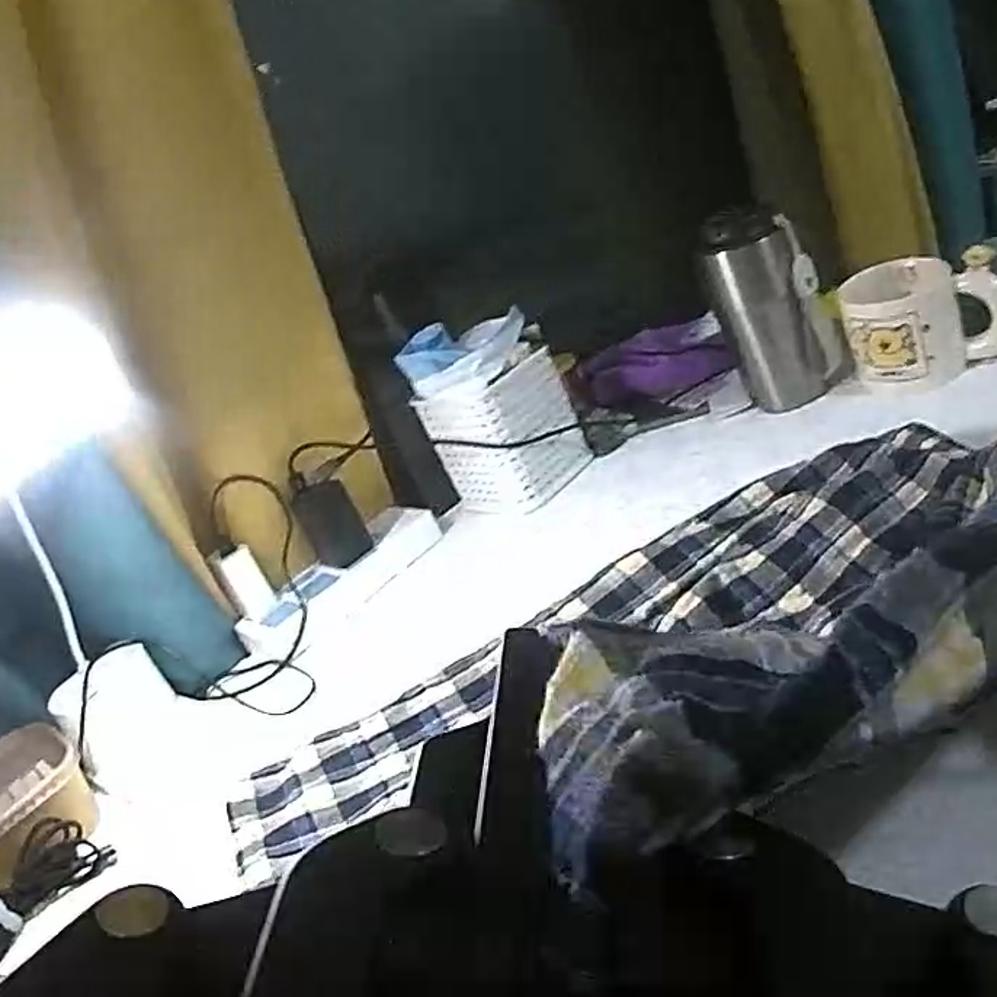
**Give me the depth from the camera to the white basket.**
about 29.0 inches

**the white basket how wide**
about 4.8 inches

